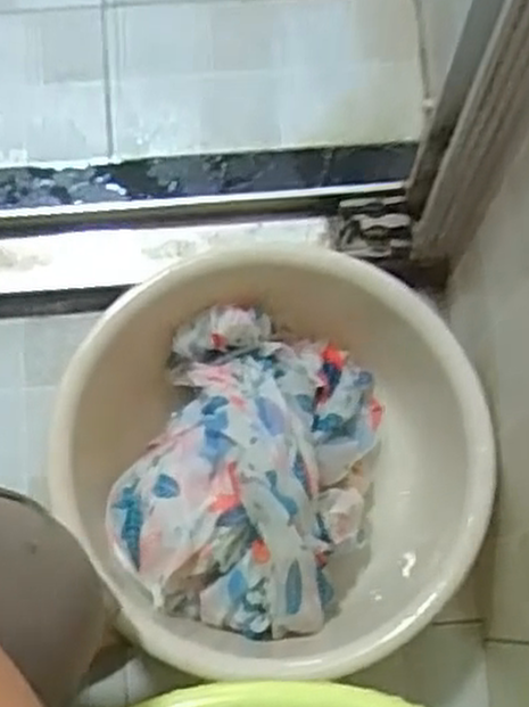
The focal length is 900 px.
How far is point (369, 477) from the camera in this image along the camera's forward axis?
2.444 ft

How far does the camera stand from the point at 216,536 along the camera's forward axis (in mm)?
634

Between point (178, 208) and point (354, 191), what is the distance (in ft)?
0.49

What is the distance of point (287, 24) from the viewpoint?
86.7cm

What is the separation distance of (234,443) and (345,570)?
15.4cm

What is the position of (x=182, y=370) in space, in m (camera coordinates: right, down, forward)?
(-0.066, 0.015, 0.730)

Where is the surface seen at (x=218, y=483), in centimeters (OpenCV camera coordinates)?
(-3.3, 9.5, 64.5)

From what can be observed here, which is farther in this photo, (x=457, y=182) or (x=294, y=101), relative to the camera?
(x=294, y=101)

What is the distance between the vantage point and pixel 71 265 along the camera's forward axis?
0.78 m

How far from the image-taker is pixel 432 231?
2.382 feet

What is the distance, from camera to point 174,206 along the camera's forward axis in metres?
0.77

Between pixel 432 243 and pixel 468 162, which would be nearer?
pixel 468 162

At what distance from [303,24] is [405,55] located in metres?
0.10

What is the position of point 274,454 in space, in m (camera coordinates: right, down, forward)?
(0.007, 0.073, 0.639)

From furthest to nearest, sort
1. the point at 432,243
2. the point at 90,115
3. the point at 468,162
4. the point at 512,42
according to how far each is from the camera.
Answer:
the point at 90,115 → the point at 432,243 → the point at 468,162 → the point at 512,42

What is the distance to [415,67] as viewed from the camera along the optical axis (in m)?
0.86

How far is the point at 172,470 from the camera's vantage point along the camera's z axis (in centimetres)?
66.9

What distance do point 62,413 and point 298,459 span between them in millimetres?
247

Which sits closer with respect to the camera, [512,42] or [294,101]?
[512,42]

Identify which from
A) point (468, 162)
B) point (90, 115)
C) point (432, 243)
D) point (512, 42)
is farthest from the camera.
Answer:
point (90, 115)

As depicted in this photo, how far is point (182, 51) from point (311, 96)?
0.409 feet

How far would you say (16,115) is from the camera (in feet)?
2.69

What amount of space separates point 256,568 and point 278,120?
1.454ft
